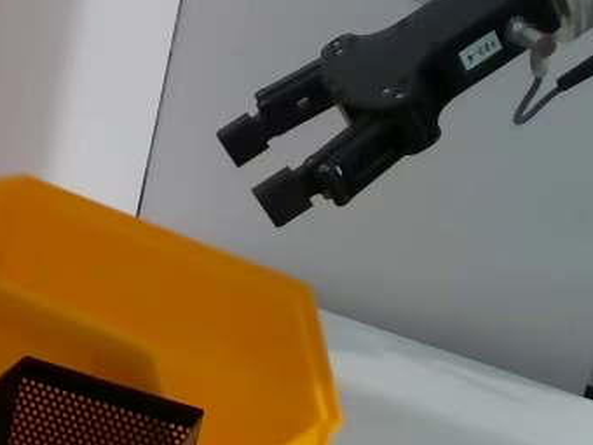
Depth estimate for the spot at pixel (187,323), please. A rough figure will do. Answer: About 54 centimeters.
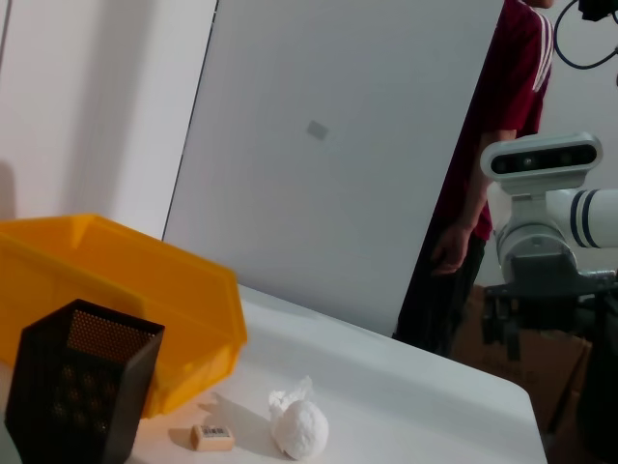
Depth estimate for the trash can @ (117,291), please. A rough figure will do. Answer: About 46 centimeters.
